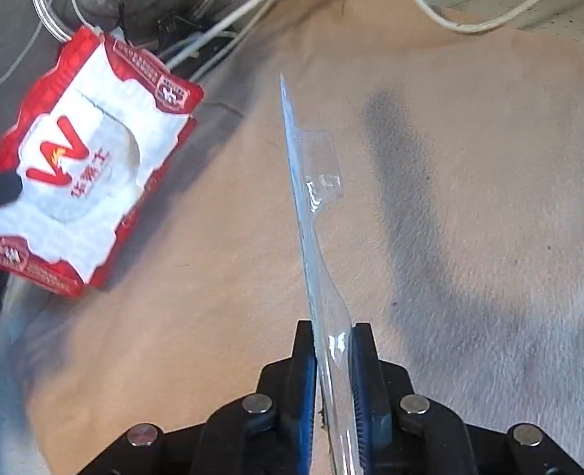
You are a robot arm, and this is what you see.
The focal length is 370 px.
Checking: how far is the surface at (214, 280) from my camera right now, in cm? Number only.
21.5
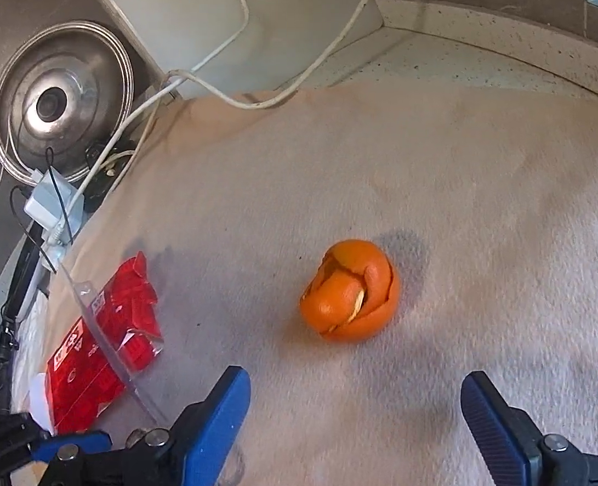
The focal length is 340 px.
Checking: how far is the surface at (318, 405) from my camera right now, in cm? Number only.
14.6
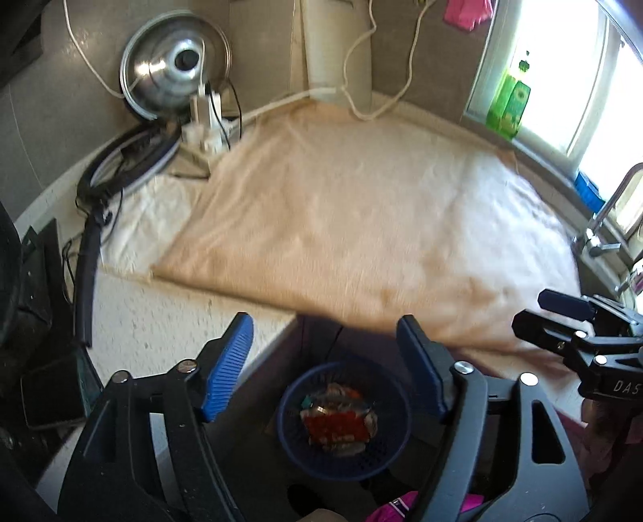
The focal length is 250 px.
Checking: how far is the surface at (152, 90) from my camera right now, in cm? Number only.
35.1
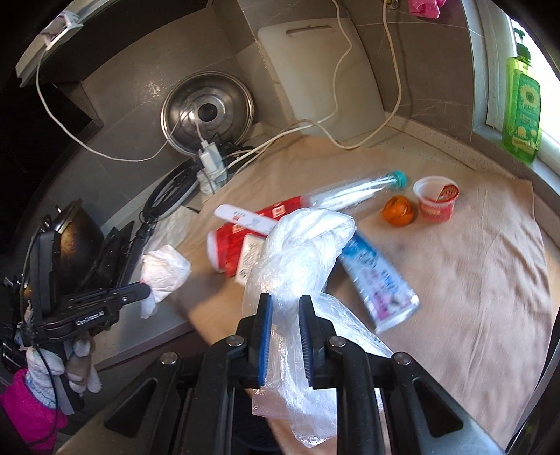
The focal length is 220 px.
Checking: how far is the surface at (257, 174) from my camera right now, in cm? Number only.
48.6
